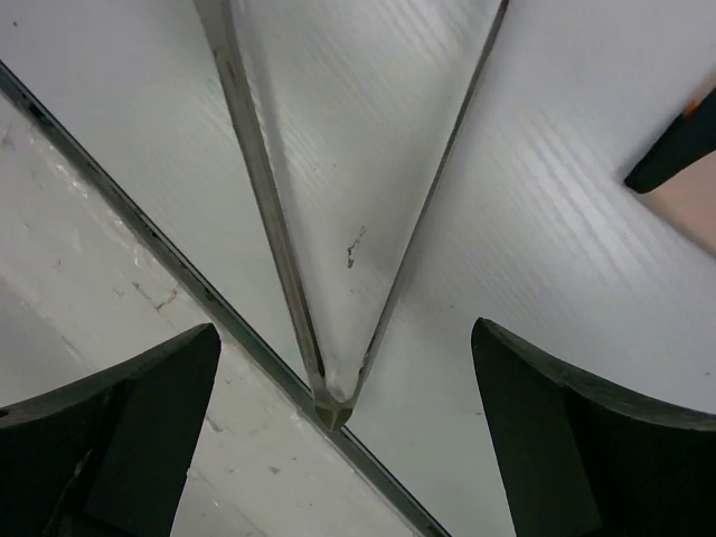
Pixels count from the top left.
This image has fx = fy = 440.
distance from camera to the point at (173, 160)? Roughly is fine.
Its depth is about 0.22 meters.
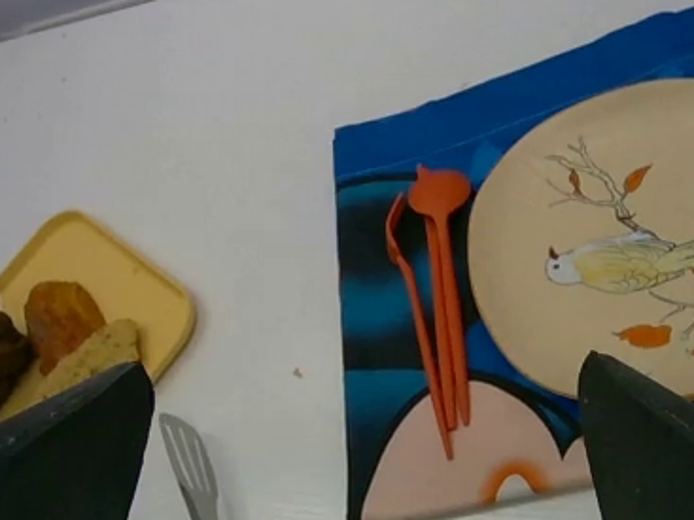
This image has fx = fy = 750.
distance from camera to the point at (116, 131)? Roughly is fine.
Its depth is about 0.70 meters.
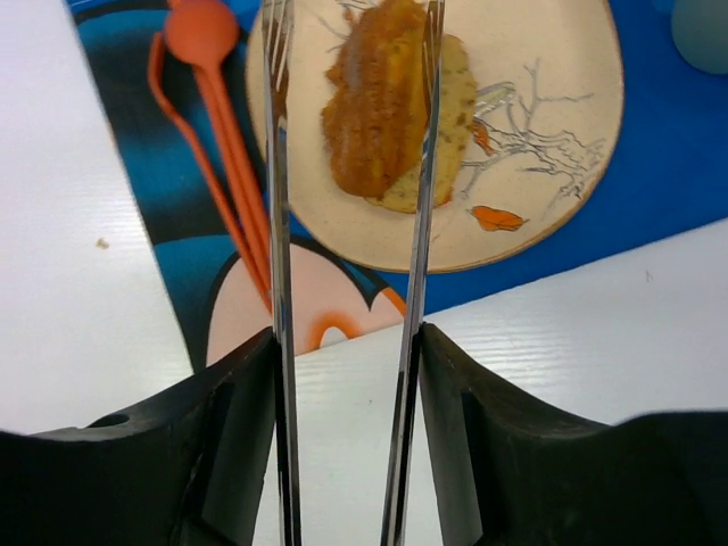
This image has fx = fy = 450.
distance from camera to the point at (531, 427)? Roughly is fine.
Its depth is about 0.07 meters.
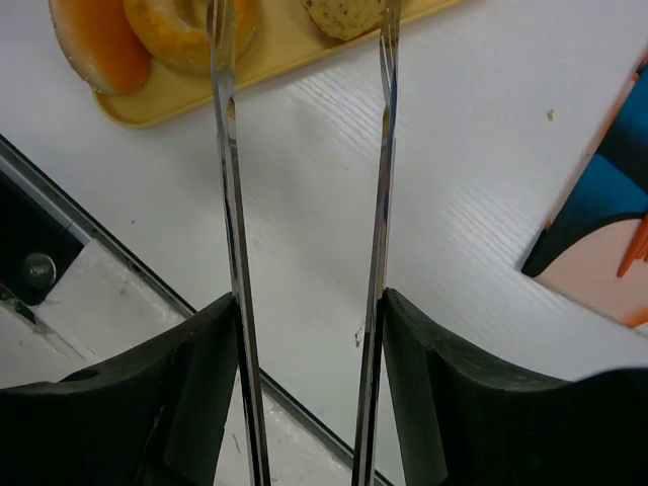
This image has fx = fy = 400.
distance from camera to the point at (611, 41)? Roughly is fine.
Its depth is about 0.26 meters.
